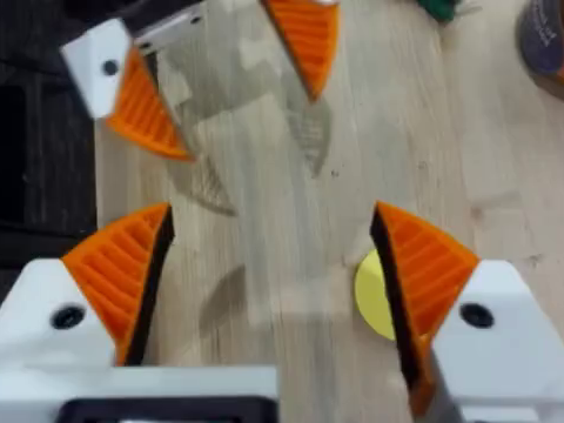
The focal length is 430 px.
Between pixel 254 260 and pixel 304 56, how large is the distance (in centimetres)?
20.9

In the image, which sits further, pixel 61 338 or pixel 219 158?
pixel 219 158

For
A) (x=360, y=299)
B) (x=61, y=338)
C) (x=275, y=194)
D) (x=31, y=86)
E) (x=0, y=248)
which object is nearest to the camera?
(x=61, y=338)

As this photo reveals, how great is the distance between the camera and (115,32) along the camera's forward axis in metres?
0.256

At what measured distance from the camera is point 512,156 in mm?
413

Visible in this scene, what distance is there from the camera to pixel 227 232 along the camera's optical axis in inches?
16.42

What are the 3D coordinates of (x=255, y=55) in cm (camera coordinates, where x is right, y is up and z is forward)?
(-2.8, 16.2, 44.4)

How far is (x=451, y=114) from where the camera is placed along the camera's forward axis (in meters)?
0.423

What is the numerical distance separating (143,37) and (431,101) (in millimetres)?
278

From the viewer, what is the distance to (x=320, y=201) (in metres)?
0.417

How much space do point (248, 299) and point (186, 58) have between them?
25.9cm

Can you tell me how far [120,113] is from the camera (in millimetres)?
255

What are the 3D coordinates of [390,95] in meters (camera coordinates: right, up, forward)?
(0.107, 0.115, 0.429)

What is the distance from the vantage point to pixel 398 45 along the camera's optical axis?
1.432ft

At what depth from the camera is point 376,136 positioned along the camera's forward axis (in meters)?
0.423

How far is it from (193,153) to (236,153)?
45 millimetres

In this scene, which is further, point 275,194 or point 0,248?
point 275,194

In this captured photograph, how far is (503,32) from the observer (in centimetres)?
43.3

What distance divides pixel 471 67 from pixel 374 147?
4.93 inches

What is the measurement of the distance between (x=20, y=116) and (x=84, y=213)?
419 mm

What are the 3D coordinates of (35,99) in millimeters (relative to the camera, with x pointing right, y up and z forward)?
(-841, 384, 1422)

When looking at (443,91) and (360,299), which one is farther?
(443,91)

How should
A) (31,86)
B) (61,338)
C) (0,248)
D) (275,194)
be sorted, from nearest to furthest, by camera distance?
(61,338) < (0,248) < (275,194) < (31,86)
